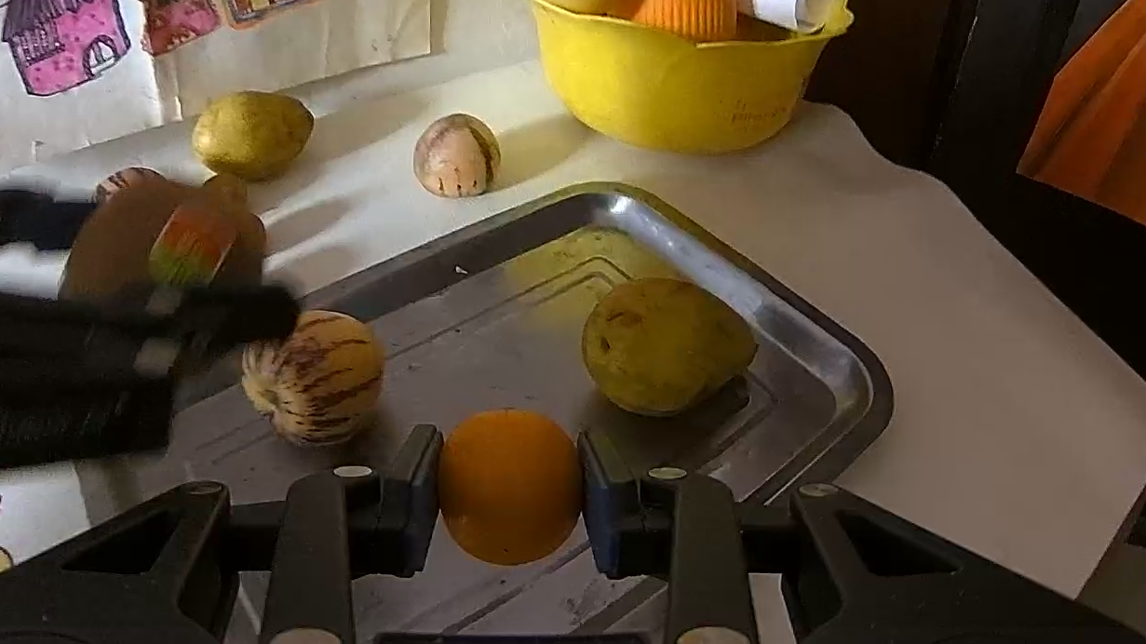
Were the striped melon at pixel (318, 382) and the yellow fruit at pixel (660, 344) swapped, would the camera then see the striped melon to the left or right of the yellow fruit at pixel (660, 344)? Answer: Right
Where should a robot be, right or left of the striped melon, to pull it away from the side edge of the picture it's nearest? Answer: Right
